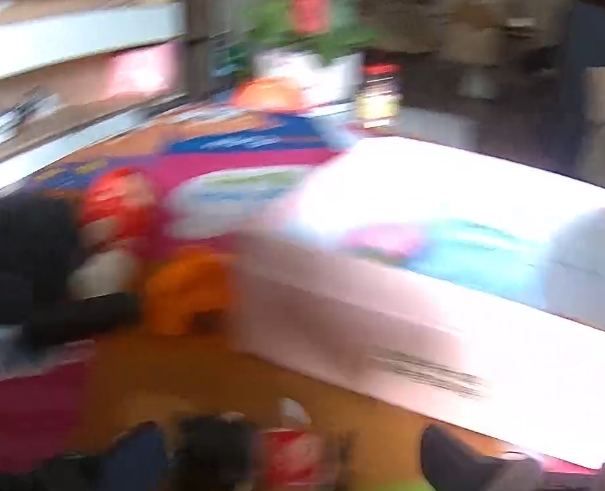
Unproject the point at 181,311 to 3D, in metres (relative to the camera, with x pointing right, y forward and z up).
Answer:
(-0.066, 0.258, -0.035)

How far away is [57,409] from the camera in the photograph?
20.6 cm

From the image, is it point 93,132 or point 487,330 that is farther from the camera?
point 93,132

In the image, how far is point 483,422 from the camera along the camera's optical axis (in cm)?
19.3

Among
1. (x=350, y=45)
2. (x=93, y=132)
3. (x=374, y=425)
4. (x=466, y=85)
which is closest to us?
(x=374, y=425)

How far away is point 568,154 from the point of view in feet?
6.15

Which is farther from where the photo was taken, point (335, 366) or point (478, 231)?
point (478, 231)

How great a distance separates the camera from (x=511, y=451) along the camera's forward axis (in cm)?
18.9

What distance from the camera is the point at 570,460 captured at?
177 mm

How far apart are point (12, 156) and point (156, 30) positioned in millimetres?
1105

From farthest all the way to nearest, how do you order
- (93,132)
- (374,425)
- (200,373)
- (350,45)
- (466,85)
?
(466,85) → (93,132) → (350,45) → (200,373) → (374,425)

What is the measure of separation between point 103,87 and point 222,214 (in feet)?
7.86

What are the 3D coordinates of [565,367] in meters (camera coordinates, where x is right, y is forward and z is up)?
(0.103, 0.165, -0.044)

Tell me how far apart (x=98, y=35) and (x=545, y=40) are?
3727 mm

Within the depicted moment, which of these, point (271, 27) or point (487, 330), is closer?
point (487, 330)

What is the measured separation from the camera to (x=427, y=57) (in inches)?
167.18

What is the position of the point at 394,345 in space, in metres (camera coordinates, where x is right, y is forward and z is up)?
(0.039, 0.199, -0.042)

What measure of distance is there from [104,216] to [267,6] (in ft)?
3.73

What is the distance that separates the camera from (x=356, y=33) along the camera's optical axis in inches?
48.87

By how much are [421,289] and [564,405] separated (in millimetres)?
79

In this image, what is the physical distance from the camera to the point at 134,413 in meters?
0.21

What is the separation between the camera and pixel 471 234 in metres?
0.28

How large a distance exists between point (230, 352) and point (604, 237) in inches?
10.78
